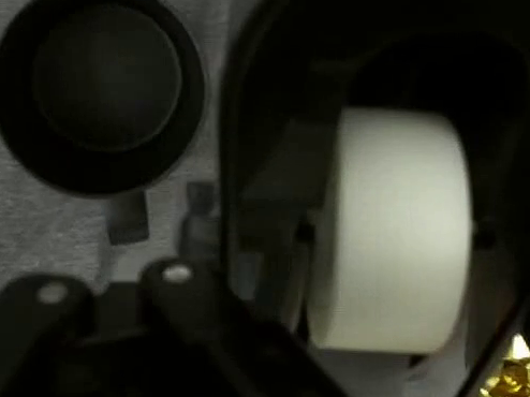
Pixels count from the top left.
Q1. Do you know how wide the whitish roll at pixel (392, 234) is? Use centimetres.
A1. 2.1

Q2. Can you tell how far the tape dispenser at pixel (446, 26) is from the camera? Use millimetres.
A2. 104

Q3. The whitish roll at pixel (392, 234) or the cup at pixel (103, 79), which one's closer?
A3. whitish roll

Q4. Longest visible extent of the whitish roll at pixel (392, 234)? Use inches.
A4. 1.6

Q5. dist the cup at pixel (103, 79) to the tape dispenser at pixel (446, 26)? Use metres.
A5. 0.289

